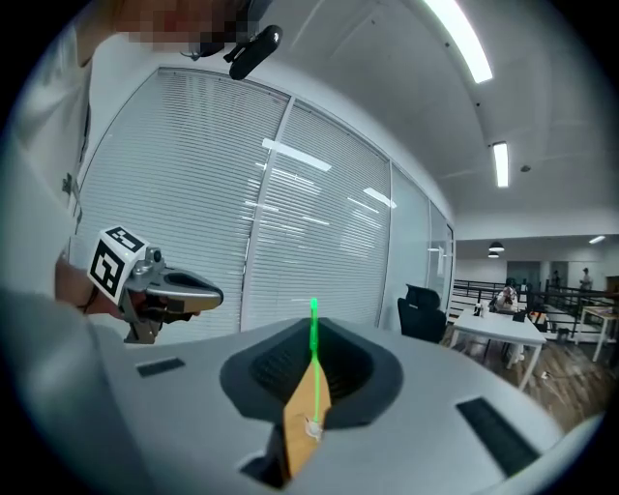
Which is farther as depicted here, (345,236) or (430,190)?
(430,190)

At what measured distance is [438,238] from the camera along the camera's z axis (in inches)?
81.47

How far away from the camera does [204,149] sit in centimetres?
57.9

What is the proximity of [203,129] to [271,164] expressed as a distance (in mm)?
449

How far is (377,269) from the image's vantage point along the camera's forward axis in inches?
47.03

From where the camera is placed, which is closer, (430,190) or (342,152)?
(342,152)

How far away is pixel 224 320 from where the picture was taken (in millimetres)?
644

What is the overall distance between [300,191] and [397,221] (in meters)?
1.04

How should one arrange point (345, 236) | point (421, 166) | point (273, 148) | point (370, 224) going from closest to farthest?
point (273, 148) → point (345, 236) → point (370, 224) → point (421, 166)

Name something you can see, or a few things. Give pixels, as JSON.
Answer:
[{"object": "star stick", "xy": [314, 339]}]

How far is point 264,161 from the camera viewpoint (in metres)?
0.74

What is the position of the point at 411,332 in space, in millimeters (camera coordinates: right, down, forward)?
(924, 798, 1092)

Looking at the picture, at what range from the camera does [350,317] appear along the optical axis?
105.1 cm

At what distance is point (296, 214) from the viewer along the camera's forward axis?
2.727ft

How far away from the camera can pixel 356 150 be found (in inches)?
43.33

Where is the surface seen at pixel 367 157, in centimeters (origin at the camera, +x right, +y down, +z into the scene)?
(49.8, -81.3, 116.4)

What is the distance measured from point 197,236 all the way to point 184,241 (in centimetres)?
7.0

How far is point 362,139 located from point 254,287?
146.6cm
